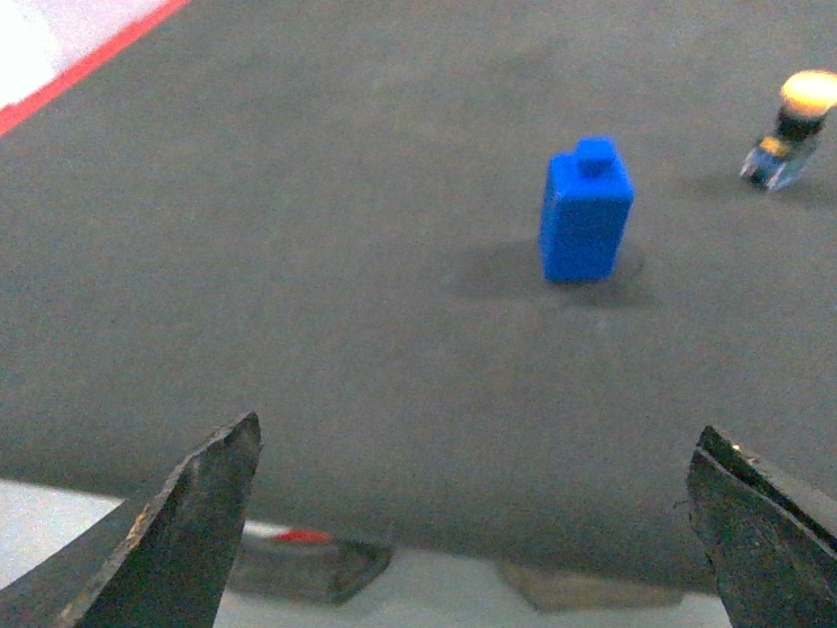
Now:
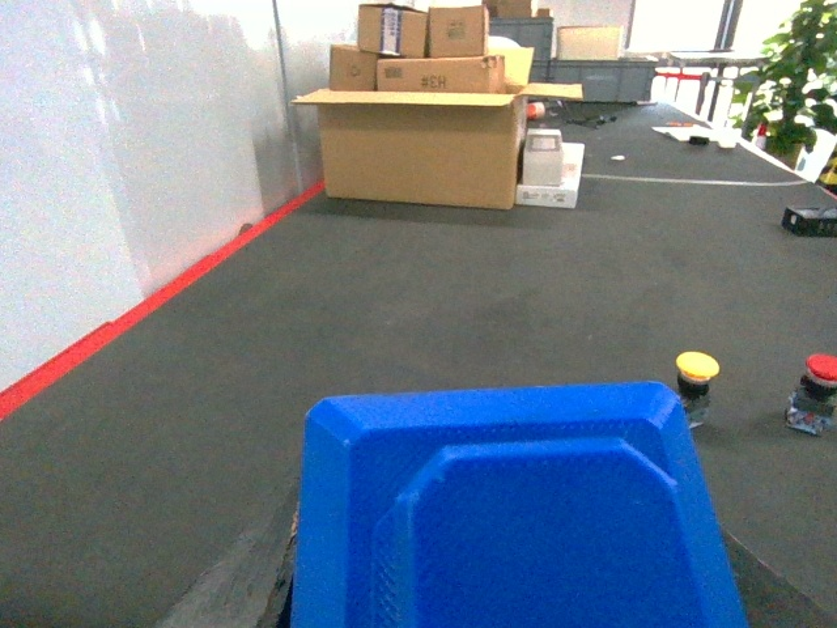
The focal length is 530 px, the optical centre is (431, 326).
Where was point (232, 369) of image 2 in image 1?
[177, 148]
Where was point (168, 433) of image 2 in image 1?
[100, 226]
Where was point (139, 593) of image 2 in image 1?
[79, 413]
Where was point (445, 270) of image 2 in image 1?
[443, 22]
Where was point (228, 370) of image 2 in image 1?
[172, 150]
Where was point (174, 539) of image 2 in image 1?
[119, 348]
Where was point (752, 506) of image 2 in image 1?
out of view
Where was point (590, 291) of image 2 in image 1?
[634, 36]
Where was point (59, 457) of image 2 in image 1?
out of view
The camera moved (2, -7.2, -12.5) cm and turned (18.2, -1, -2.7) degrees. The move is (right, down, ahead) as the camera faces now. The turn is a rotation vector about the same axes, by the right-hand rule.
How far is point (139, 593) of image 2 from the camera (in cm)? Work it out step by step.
Same point in image 1: (79, 413)
Lens distortion: small
Corrected for the turn = (79, 413) rotated by (-18.2, 1, 2.7) degrees = (48, 581)
Shift in x = 48 − 139 = -91 px
Pixels from centre = 48 − 431 = -383 px
Depth = (focal length × move right − pixels from centre × move ahead) / shift = (530 × 2 − (-383) × (-12.5)) / (-91) = (1060 − 4787.5) / (-91) = -3727.5 / (-91) = 41.0 cm
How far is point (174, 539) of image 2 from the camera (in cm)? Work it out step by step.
Same point in image 1: (119, 348)
Lens distortion: small
Corrected for the turn = (119, 348) rotated by (-18.2, 1, 2.7) degrees = (108, 508)
Shift in x = 108 − 174 = -66 px
Pixels from centre = 108 − 431 = -323 px
Depth = (focal length × move right − pixels from centre × move ahead) / shift = (530 × 2 − (-323) × (-12.5)) / (-66) = (1060 − 4037.5) / (-66) = -2977.5 / (-66) = 45.1 cm
